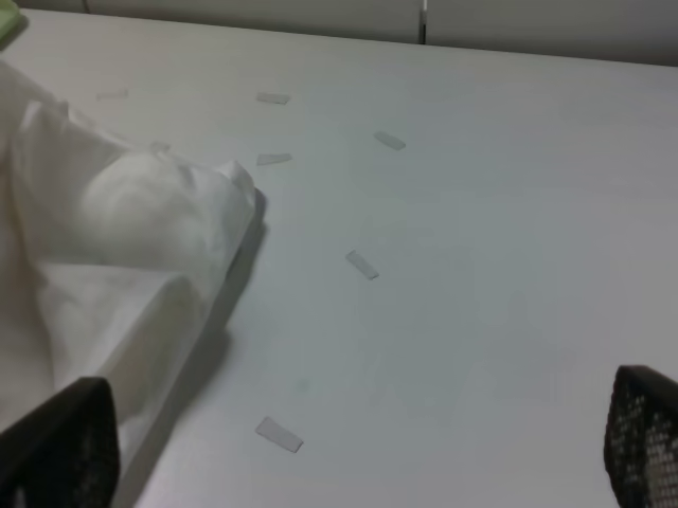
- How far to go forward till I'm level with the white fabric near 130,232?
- Looks like 31.4 cm.
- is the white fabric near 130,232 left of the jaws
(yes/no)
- yes
